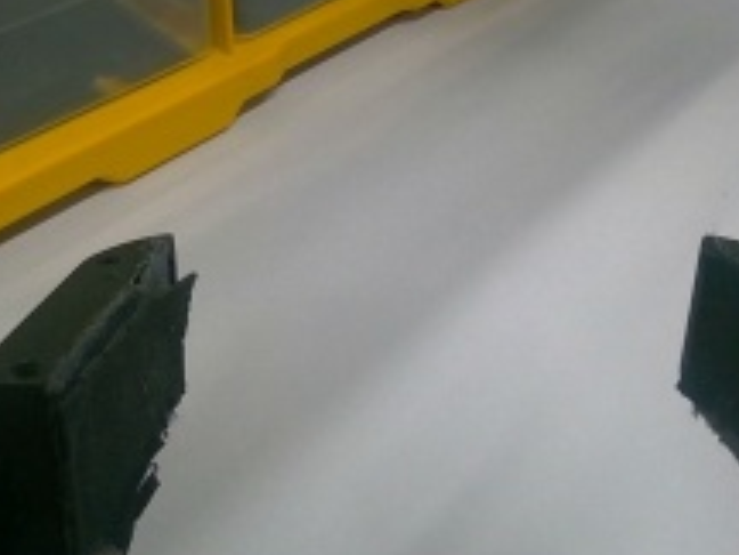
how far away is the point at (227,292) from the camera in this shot 23.5 centimetres
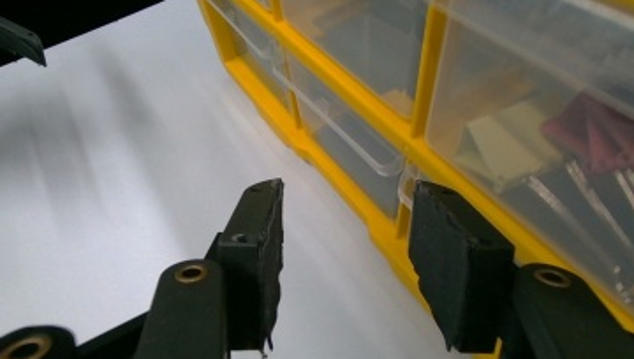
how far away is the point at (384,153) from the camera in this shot 19.0 centimetres
